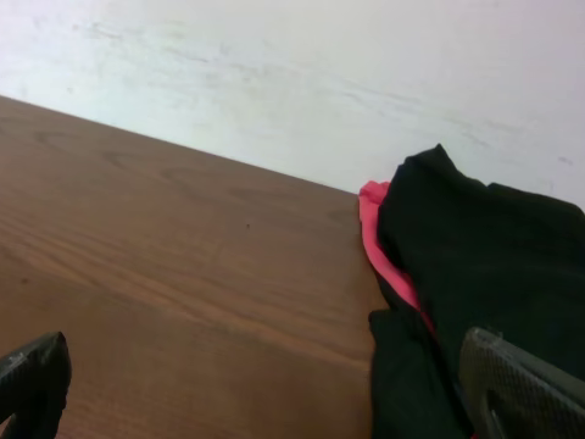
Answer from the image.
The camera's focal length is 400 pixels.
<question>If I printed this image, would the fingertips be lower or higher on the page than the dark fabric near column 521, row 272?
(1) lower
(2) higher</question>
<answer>(1)</answer>
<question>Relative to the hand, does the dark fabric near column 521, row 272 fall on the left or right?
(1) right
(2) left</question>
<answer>(1)</answer>
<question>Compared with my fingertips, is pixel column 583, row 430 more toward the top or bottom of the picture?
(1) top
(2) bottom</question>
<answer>(2)</answer>
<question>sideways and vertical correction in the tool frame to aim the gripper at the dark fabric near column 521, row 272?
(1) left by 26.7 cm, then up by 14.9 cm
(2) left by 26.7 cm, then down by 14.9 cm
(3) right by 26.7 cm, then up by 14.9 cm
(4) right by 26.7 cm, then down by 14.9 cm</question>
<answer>(4)</answer>
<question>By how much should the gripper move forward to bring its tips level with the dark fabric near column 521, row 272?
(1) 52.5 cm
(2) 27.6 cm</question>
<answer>(2)</answer>
